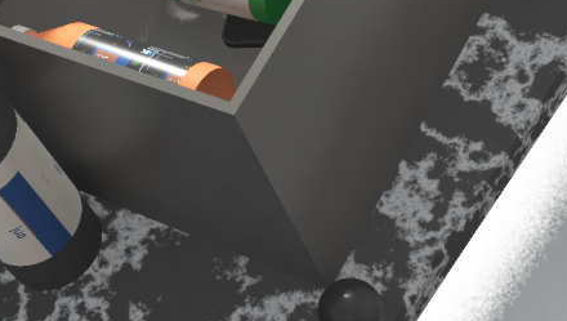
<question>Please tell me the depth of the ball near [351, 311] as seen from the camera. [centimetres] Just the number.</question>
<answer>87.3</answer>
<question>Pixel [26, 134] nearer to the lens than pixel [483, 245]? (Y/N)</question>
<answer>Y</answer>
<question>How far is pixel [316, 235] from me, looking through this camera, in centimetres? Just the number.</question>
<answer>88.6</answer>
<question>Tell me the distance from the viewpoint to pixel [168, 17]. [centimetres] Just the number.</question>
<answer>109.2</answer>
<question>Tell me which of pixel [168, 119] and pixel [16, 21] is more distant from the lens.</question>
<answer>pixel [16, 21]</answer>
<question>what is distance of pixel [27, 178] to the camera
[centimetres] Just the number.</question>
<answer>89.6</answer>
<question>Please give distance of the ball near [351, 311] from pixel [316, 235]. [centimetres] Just the number.</question>
<answer>5.3</answer>
